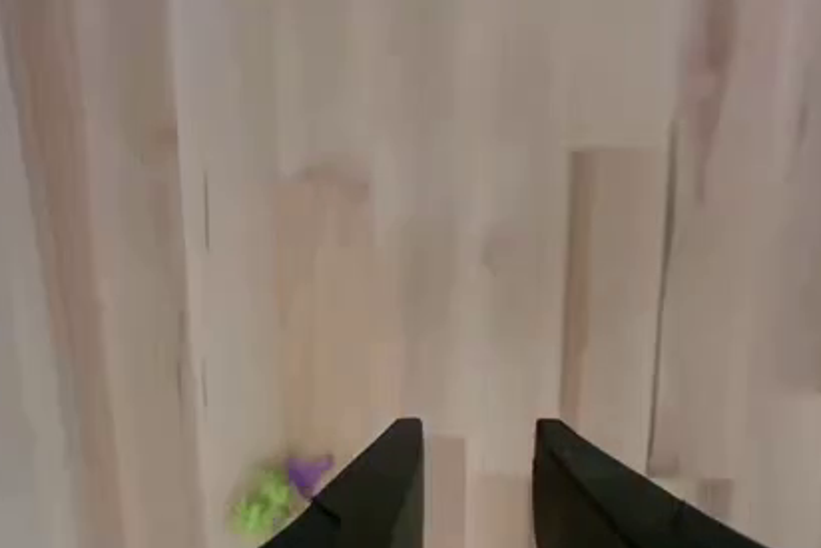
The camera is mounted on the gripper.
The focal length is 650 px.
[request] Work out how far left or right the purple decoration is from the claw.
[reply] 7.2 cm to the left or so.
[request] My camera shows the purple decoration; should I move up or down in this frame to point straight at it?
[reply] Needs to go down.
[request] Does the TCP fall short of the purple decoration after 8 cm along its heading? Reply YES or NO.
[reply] YES
